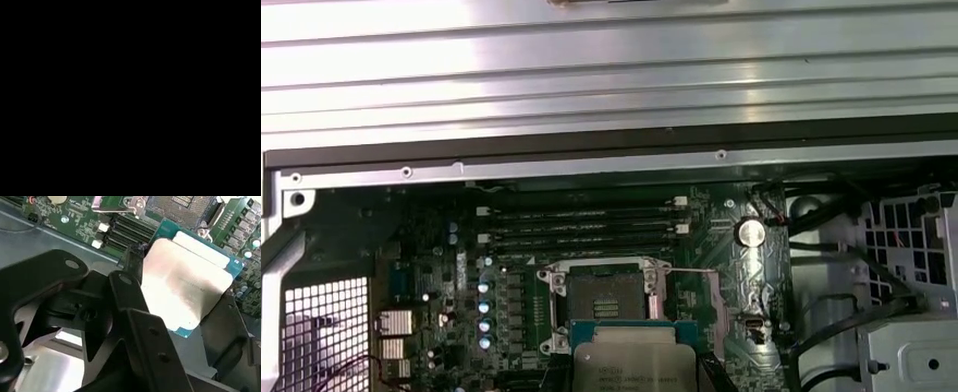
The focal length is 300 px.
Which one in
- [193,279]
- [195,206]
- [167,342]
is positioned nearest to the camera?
[167,342]

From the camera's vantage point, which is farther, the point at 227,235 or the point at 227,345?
the point at 227,235

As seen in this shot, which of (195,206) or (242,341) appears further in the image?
(195,206)

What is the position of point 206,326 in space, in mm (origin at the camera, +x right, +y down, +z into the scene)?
(38, 16, 147)

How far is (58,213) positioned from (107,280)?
23.1cm

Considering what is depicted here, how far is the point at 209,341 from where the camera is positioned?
139 mm

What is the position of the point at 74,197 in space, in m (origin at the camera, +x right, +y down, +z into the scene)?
(-0.056, -0.097, 0.309)

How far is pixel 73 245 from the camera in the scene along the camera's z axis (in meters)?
0.33

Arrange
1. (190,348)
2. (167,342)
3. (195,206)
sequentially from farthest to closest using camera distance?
1. (195,206)
2. (190,348)
3. (167,342)

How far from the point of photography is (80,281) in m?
0.11

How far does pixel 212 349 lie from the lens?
5.22 inches

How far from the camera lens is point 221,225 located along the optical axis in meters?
0.31

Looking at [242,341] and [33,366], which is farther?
[33,366]

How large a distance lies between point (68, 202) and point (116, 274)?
223 mm

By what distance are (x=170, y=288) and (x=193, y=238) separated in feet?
0.09

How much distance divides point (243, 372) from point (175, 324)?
5.6cm

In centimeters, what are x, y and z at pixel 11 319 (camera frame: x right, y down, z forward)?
(-2.9, 0.6, 7.6)

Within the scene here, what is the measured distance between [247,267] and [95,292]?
26.7 centimetres

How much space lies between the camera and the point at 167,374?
0.07m

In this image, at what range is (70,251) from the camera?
0.32 metres

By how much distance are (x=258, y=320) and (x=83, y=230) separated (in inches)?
9.05

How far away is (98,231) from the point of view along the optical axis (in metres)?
0.31

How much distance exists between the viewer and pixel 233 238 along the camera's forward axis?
12.18 inches
